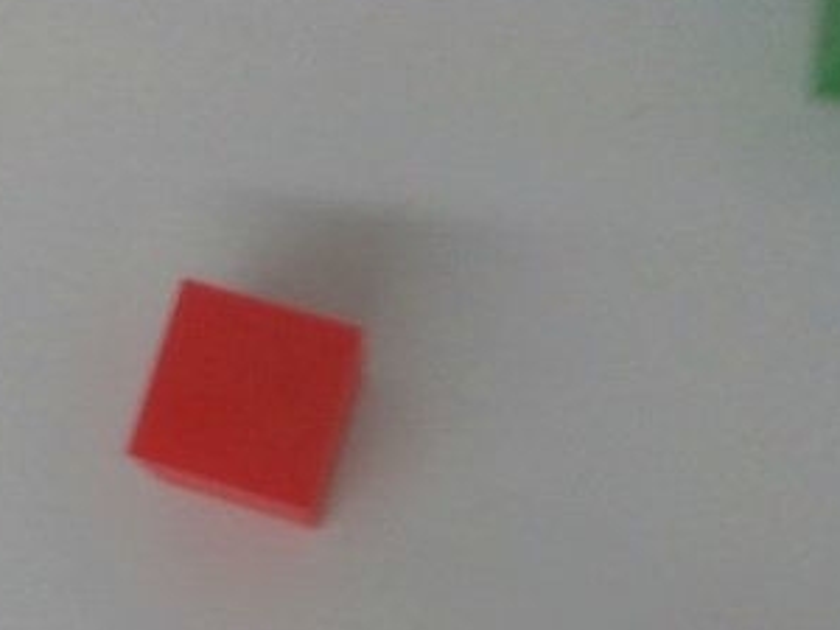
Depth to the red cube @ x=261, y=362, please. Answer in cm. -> Around 32.3 centimeters.
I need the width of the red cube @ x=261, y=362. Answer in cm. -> That'd be about 5.1 centimeters.
